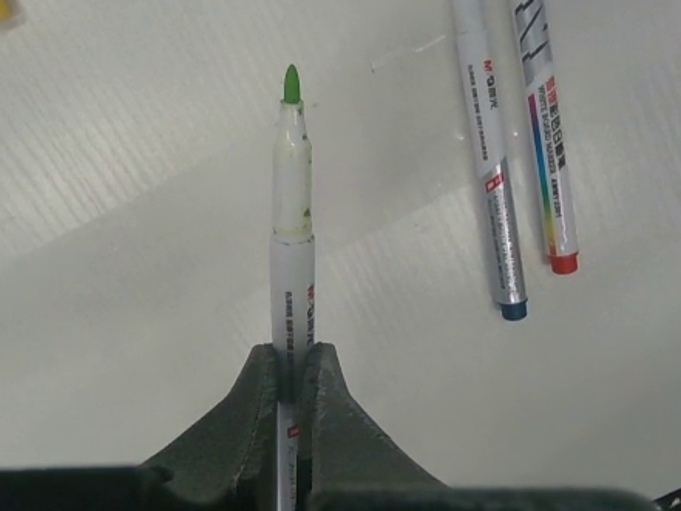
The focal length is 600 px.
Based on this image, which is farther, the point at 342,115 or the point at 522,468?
the point at 522,468

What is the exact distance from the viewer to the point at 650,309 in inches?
9.05

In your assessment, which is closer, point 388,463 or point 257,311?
point 388,463

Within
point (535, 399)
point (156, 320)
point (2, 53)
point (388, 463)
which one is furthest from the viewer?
point (535, 399)

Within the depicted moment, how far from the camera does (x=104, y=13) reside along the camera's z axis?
178mm

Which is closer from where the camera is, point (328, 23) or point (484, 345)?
point (328, 23)

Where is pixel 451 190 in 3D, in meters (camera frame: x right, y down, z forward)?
(0.038, -0.022, 0.206)

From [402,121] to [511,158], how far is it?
4.1cm

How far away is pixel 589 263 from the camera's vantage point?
221 mm

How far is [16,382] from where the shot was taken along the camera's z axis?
0.698ft

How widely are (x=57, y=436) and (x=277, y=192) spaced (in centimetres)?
15.5

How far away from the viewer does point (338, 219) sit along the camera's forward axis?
0.205 metres

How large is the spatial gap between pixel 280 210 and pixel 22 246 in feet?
0.383

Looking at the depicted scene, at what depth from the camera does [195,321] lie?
21.2cm

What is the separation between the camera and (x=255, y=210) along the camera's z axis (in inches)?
7.94

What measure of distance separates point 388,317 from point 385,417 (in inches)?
1.68

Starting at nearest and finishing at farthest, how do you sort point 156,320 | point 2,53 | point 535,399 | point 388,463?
point 388,463, point 2,53, point 156,320, point 535,399

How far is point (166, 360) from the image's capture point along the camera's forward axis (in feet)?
0.708

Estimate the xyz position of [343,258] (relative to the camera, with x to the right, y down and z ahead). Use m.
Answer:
(0.001, 0.001, 0.210)

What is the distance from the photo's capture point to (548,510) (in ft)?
0.119

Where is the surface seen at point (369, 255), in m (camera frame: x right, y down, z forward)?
(0.010, 0.000, 0.211)

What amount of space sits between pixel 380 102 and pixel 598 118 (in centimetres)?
7.5

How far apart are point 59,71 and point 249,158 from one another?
0.063 meters
